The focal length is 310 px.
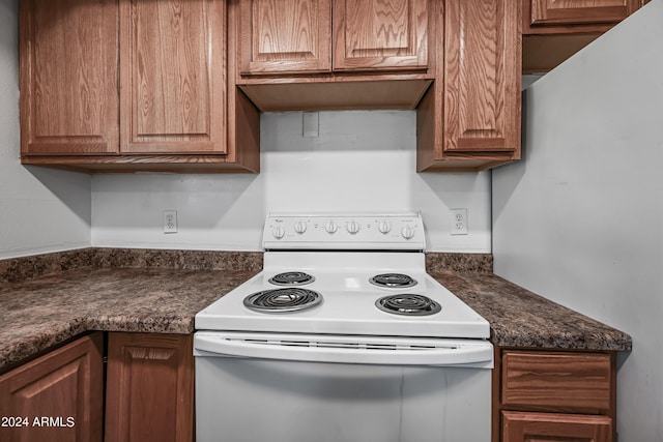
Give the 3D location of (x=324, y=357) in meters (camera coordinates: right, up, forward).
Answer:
(-0.02, -0.36, 0.83)

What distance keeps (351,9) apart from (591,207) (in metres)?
1.04

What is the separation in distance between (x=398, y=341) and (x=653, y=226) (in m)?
0.66

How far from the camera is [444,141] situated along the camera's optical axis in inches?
45.7

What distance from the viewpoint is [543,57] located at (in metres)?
1.29

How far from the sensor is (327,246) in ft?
4.80

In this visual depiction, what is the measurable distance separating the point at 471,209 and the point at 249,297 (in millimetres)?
1121

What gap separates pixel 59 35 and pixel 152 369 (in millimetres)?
1366

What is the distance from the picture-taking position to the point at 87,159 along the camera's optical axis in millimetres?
1287

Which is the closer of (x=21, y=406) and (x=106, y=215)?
(x=21, y=406)

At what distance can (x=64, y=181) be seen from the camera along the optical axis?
1.50 m

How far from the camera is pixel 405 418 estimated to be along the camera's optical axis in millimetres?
833

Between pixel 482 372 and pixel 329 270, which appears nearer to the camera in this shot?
pixel 482 372

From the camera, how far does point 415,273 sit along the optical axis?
1.43 m

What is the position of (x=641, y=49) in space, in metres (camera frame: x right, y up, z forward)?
(0.74, 0.41, 0.75)

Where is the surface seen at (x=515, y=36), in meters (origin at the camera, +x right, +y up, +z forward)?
(0.66, 0.66, 1.11)

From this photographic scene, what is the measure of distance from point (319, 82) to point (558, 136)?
852mm

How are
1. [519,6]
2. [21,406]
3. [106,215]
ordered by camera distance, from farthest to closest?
1. [106,215]
2. [519,6]
3. [21,406]

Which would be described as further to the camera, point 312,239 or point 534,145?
point 312,239

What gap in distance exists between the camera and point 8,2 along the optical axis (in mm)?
1259

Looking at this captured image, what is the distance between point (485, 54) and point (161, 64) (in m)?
1.23

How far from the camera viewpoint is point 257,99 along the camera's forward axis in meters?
1.40

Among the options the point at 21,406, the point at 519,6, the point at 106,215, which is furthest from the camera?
the point at 106,215
